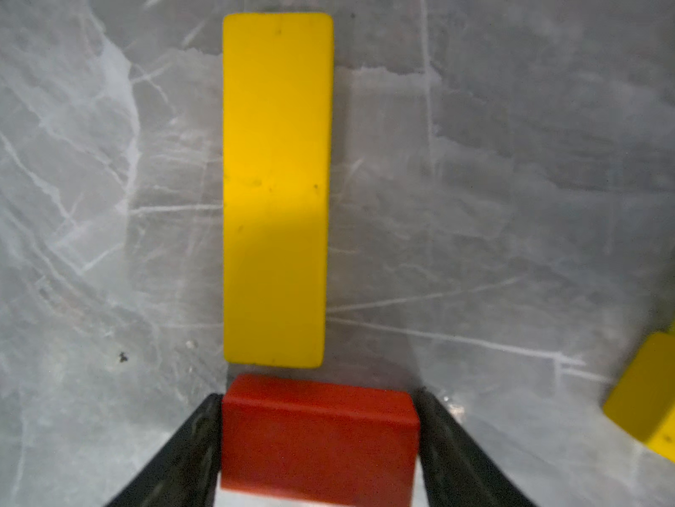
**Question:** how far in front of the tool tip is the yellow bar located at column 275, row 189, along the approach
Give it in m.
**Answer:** 0.014 metres.

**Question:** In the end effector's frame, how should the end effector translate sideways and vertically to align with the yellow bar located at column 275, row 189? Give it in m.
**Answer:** Left 0.009 metres and up 0.067 metres.

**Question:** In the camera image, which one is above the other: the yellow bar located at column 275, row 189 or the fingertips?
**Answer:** The yellow bar located at column 275, row 189.

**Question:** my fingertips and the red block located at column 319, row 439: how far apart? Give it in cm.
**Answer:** 1.2 centimetres.

